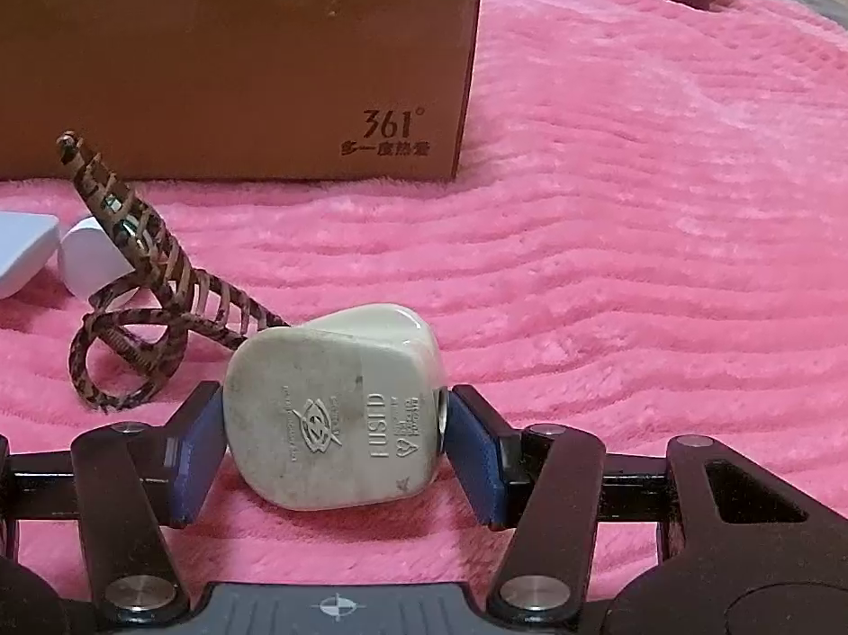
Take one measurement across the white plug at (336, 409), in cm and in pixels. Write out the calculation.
Real span ~ 4.0 cm
Endpoints: (321, 317), (352, 507)
Apparent span = sqrt((352 - 321)**2 + (507 - 317)**2) = 193 px
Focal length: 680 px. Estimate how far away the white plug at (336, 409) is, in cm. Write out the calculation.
Depth = focal length * real span / apparent span = 680 * 4.0 / 193 = 14.1 cm
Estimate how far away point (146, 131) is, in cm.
26.7
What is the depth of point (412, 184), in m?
0.29
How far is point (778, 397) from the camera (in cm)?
18.8
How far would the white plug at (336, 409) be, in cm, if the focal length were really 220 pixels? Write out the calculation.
Depth = focal length * real span / apparent span = 220 * 4.0 / 193 = 4.6 cm
